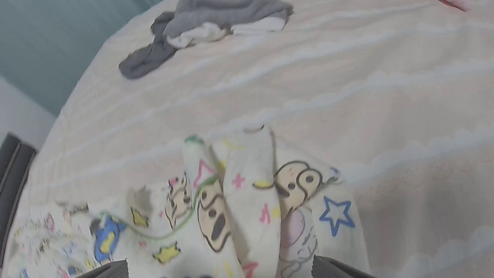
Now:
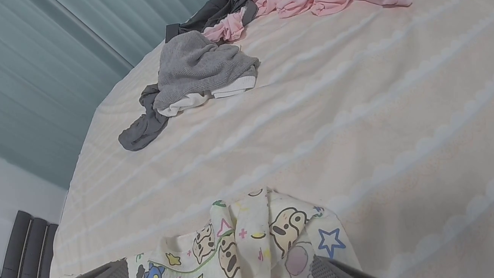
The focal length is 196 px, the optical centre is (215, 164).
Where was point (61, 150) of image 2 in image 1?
[63, 78]
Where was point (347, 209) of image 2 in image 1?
[366, 180]
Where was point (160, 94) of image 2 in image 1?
[174, 20]
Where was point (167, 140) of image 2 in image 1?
[168, 70]
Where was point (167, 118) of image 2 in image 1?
[175, 49]
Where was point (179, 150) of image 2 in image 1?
[178, 81]
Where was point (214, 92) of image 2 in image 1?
[235, 27]
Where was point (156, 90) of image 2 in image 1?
[172, 17]
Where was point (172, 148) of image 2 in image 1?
[172, 79]
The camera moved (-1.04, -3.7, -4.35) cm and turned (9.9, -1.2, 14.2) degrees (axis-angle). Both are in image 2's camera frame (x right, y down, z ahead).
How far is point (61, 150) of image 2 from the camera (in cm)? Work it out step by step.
Same point in image 1: (63, 78)
Lens distortion: too large to triangulate
Estimated depth ≈ 167.3 cm
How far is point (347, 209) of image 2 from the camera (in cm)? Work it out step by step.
Same point in image 1: (366, 180)
Lens distortion: too large to triangulate
Estimated depth ≈ 15.9 cm
